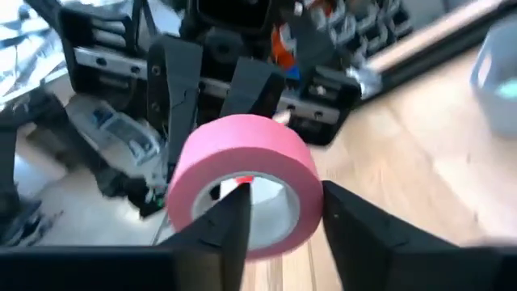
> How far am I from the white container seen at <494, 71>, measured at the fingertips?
approximately 39.8 cm
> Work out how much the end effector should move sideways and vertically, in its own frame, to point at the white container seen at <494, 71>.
29.9 cm right, then 3.0 cm up
